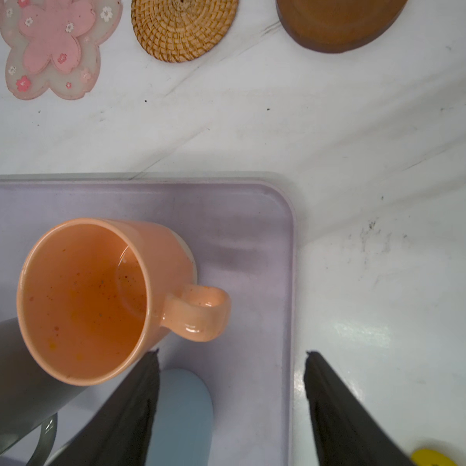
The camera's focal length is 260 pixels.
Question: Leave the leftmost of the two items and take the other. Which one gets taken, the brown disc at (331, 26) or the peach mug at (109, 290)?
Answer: the brown disc

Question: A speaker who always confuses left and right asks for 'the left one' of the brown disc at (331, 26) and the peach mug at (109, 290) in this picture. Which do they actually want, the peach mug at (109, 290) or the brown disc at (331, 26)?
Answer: the brown disc

